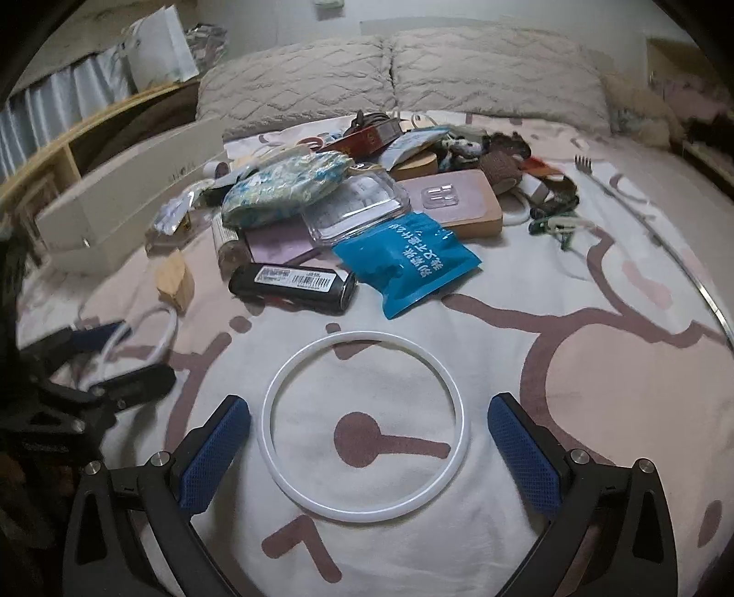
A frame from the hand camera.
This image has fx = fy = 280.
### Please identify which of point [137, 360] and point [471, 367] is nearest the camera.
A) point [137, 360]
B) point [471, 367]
B

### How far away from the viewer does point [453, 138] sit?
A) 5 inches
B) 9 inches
B

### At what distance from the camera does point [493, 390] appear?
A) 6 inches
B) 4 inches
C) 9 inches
B

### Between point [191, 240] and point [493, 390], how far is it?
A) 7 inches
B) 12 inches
B

